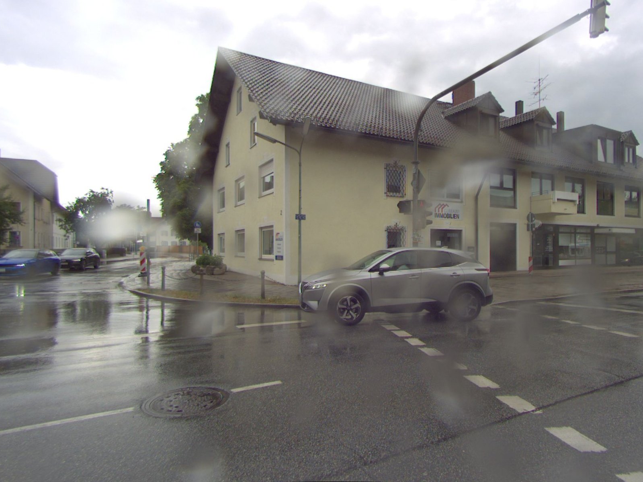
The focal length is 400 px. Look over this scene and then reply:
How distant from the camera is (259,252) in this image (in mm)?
18445

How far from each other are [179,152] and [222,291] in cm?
2298

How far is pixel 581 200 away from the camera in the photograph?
25.0 metres

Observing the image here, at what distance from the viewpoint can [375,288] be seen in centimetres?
826

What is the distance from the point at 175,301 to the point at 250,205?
7337mm

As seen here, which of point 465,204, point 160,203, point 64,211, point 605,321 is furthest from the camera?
point 64,211

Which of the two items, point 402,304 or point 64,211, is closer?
point 402,304

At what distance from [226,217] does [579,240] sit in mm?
22418

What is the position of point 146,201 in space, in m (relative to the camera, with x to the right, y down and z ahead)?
(-7.83, -1.72, 18.06)

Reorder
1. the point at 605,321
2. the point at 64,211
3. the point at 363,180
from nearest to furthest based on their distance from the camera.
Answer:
1. the point at 605,321
2. the point at 363,180
3. the point at 64,211

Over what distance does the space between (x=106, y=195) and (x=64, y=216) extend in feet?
26.4

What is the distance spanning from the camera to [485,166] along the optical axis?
19622 millimetres

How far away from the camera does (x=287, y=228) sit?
15.7 metres

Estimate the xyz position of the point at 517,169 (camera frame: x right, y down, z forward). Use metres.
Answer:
(11.15, -3.90, 22.09)

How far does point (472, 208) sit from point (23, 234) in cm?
5184

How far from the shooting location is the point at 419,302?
819 centimetres

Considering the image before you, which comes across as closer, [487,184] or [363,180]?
[363,180]

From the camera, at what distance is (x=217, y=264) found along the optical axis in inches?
810

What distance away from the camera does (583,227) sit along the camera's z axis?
84.2 feet

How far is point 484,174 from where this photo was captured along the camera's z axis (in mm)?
20812

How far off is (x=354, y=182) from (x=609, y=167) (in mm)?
18819

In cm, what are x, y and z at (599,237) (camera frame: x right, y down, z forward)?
(1893, -20, 2619)
